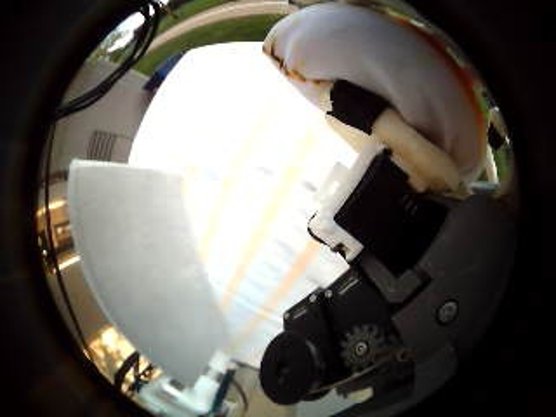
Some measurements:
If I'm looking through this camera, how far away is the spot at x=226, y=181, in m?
Looks like 0.159 m.
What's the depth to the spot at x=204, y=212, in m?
That's 0.168 m.
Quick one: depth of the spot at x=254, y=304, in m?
The camera is 0.175 m from the spot at x=254, y=304.
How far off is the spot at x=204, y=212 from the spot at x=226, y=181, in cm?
Best guess: 5.6 cm.
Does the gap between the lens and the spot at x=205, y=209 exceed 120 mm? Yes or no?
Yes
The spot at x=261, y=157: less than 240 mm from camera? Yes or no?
Yes
